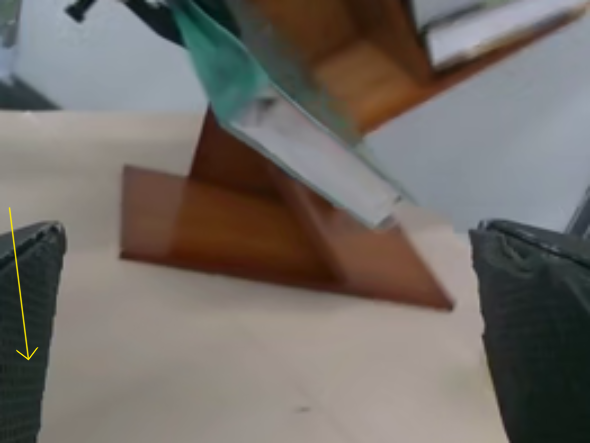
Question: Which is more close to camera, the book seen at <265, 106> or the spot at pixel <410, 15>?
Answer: The book seen at <265, 106>.

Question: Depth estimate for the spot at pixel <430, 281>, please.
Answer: Roughly 56.5 cm.

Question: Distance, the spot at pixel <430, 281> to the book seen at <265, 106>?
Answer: Roughly 26.1 cm.

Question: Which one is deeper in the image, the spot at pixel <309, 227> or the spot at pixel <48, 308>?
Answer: The spot at pixel <309, 227>.

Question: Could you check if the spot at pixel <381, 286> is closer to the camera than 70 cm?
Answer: Yep.

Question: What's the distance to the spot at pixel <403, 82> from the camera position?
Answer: Roughly 47.7 cm.

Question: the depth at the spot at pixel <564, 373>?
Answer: Roughly 8.0 cm.

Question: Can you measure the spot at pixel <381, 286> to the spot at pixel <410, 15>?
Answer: Roughly 20.6 cm.

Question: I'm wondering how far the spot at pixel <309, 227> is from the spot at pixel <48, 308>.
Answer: Roughly 46.7 cm.

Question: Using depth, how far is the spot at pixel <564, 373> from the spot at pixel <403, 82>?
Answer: Roughly 41.6 cm.

